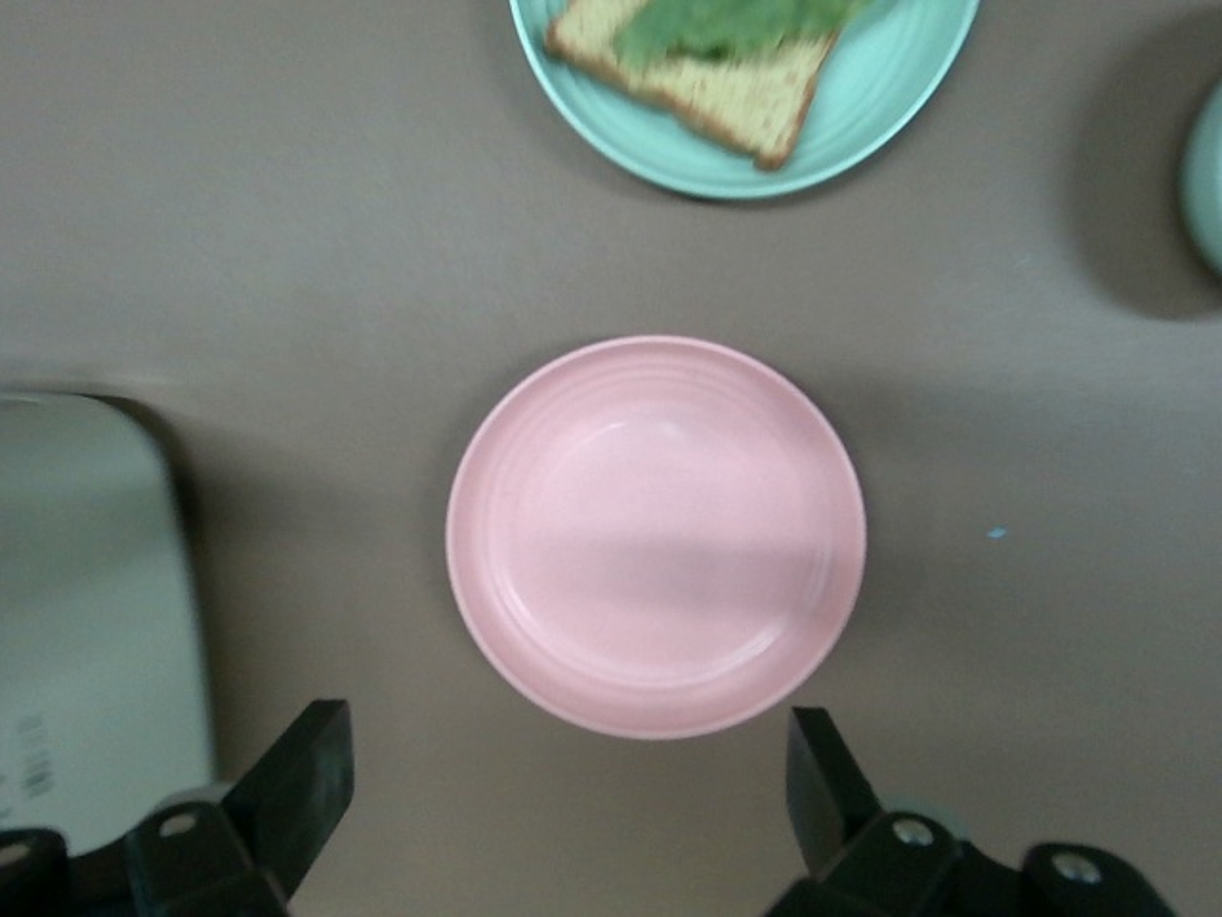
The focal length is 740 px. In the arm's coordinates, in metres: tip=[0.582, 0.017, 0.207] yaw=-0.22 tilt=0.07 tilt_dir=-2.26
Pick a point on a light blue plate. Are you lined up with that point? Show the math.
Light blue plate: at (888, 62)
Where the gripper would land: (611, 524)
Error right in the picture ≈ 0.127 m
Error up in the picture ≈ 0.212 m
Picture right, in the arm's axes = (cos(yaw), sin(yaw)) = (cos(-0.22), sin(-0.22)) = (0.976, -0.218)
Picture up, in the arm's axes = (-sin(yaw), cos(yaw)) = (0.218, 0.976)
Move = error right × picture right + error up × picture up = 0.127 × (0.976, -0.218) + 0.212 × (0.218, 0.976) = (0.170, 0.179) m
Target = tip + move = (0.582, 0.017) + (0.170, 0.179) = (0.752, 0.196) m
Length of the move = √(0.170² + 0.179²) = 0.247 m
Lined up (within 0.02 m)? 0.247 ≥ 0.02, so no
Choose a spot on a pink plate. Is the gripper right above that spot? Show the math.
Pink plate: at (655, 526)
Where the gripper would land: (611, 524)
Error right in the picture ≈ 0.023 m
Error up in the picture ≈ -0.001 m
Picture right, in the arm's axes = (cos(yaw), sin(yaw)) = (cos(-0.22), sin(-0.22)) = (0.976, -0.218)
Picture up, in the arm's axes = (-sin(yaw), cos(yaw)) = (0.218, 0.976)
Move = error right × picture right + error up × picture up = 0.023 × (0.976, -0.218) + (-0.001) × (0.218, 0.976) = (0.022, -0.006) m
Target = tip + move = (0.582, 0.017) + (0.022, -0.006) = (0.604, 0.011) m
Length of the move = √(0.022² + (-0.006)²) = 0.023 m
Lined up (within 0.02 m)? 0.023 ≥ 0.02, so no
